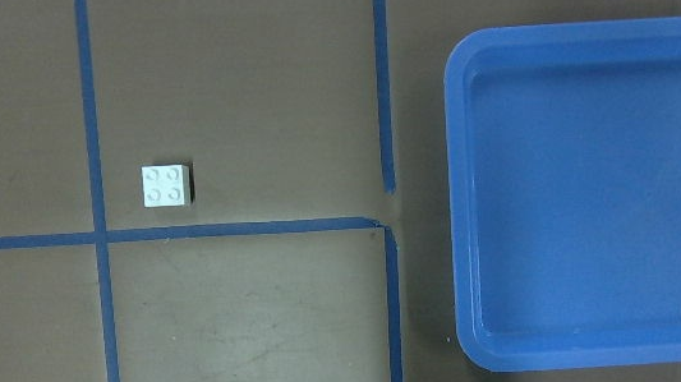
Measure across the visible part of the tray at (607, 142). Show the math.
Actual size ≈ 26.2 cm
Edges: (604, 22), (621, 363)
Size in pixels = √((621 − 604)² + (363 − 22)²) = 341 px
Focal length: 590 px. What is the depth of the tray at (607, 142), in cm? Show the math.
Depth = focal length × actual size ÷ size in pixels = 590 × 26.2 ÷ 341 = 45.3 cm
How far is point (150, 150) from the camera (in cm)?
48.9
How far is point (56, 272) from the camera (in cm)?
49.7
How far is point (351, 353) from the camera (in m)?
0.50
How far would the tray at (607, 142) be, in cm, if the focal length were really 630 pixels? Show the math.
Depth = focal length × actual size ÷ size in pixels = 630 × 26.2 ÷ 341 = 48.4 cm
